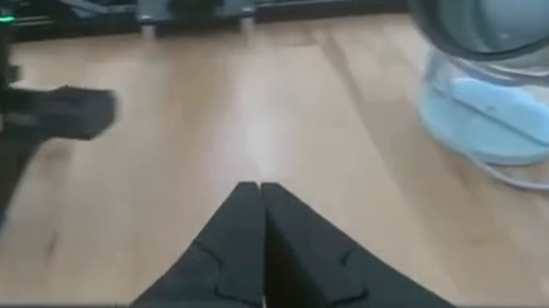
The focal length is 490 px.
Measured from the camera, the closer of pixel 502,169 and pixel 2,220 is pixel 2,220.
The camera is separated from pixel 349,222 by 33 cm.
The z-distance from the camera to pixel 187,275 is 7 cm.
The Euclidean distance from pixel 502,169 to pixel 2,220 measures 35 cm.
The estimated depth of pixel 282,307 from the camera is 8 cm.
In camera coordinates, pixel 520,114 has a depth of 40 cm.
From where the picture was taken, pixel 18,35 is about 50 cm away.
